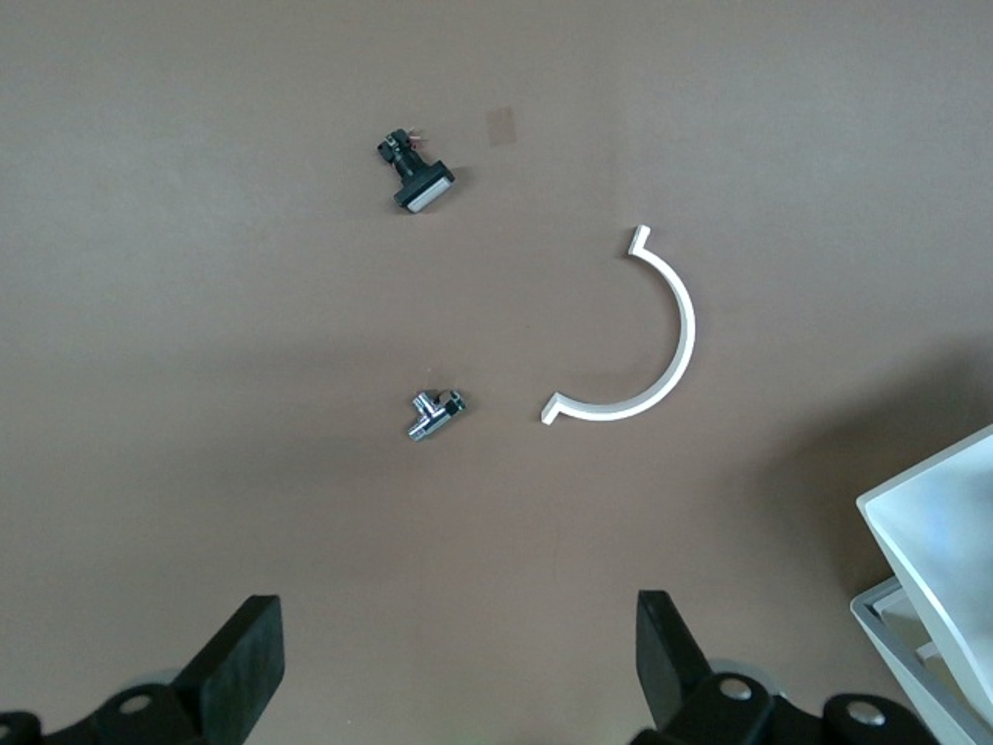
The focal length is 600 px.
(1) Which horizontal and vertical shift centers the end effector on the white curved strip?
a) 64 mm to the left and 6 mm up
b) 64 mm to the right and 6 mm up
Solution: b
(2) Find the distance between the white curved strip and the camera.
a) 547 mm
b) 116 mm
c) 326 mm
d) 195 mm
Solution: a
